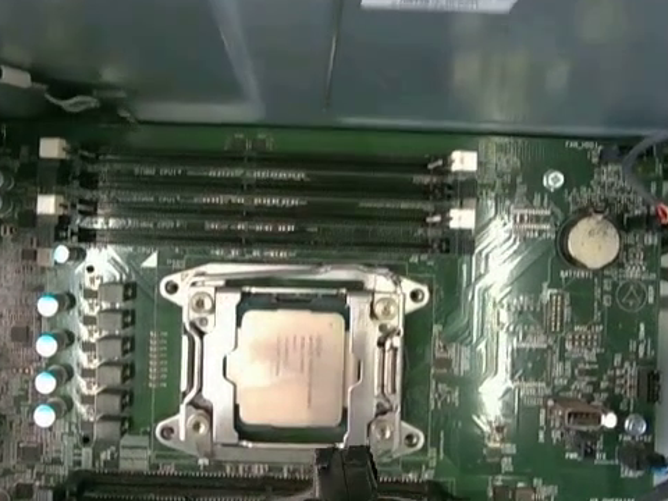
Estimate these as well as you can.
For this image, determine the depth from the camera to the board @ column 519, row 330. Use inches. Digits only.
8.6
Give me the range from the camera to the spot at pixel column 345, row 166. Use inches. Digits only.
8.3
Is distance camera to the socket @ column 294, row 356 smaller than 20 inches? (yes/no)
Yes
